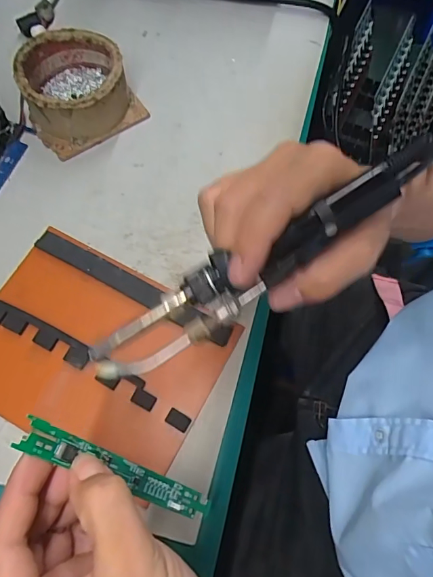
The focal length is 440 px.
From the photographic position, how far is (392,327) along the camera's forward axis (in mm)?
425

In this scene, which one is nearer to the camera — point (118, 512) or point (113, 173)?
point (118, 512)

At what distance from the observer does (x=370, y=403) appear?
0.381m

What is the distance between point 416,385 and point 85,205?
0.304 meters

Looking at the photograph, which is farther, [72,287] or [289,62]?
[289,62]

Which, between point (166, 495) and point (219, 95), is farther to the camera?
point (219, 95)

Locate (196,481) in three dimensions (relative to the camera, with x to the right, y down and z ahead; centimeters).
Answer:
(-1.3, 12.2, 27.9)

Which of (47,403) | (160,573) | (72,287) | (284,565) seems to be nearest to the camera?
(160,573)

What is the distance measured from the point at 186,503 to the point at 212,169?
0.819 ft

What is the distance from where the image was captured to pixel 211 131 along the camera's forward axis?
379 millimetres

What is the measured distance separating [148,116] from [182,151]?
46mm

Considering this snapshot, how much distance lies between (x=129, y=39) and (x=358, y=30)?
37.9 cm

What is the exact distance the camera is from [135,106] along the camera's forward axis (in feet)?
1.253

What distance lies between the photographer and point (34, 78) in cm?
37.3

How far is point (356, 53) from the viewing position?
0.626 metres

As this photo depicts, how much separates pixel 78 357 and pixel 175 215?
5.10 inches

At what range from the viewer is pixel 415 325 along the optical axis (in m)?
0.393

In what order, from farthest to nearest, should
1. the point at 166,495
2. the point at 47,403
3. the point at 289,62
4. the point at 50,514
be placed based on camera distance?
1. the point at 289,62
2. the point at 47,403
3. the point at 166,495
4. the point at 50,514

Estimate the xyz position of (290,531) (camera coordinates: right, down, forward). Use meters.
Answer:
(0.077, 0.252, 0.459)

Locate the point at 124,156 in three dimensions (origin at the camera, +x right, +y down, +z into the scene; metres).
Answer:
(-0.077, -0.110, 0.368)

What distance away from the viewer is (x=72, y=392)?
29.8cm

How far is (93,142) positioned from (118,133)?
0.023 metres

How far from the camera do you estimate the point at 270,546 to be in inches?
17.90
